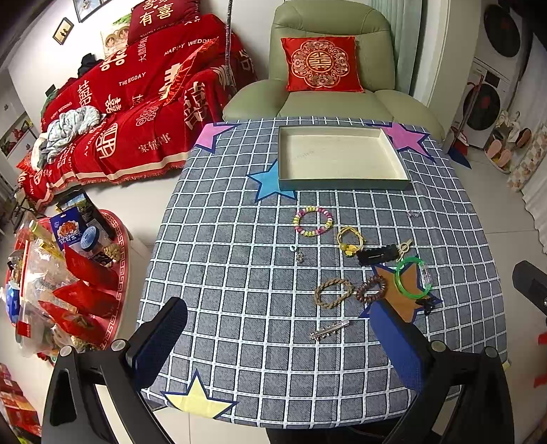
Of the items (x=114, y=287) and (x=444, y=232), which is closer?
(x=444, y=232)

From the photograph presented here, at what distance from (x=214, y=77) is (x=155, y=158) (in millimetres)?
629

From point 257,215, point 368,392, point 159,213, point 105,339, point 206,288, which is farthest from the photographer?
point 159,213

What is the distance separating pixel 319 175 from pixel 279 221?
0.145m

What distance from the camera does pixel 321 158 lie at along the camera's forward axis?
49.7cm

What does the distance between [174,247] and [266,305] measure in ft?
0.712

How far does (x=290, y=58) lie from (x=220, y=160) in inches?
34.35

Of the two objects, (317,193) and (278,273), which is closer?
(278,273)

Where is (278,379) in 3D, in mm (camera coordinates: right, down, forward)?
(6, 229, 258)

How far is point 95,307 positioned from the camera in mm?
470

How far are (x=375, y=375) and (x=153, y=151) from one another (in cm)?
142.4

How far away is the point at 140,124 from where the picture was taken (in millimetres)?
1026

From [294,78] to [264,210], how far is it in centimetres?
92.9

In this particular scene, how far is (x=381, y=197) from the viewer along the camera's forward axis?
1.385 feet

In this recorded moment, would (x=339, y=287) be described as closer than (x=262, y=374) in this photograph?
No

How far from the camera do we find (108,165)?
1.180m

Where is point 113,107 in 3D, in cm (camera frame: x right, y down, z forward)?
(-136.8, -101.6, 129.9)

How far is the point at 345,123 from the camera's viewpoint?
0.588m

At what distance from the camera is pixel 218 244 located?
39.6cm

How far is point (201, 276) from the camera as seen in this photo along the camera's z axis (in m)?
0.363

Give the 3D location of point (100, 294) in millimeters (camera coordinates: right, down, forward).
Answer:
(-552, 216, 498)

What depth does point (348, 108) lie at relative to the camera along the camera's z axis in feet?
2.694

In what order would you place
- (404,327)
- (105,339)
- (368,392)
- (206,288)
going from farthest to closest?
(105,339)
(206,288)
(368,392)
(404,327)
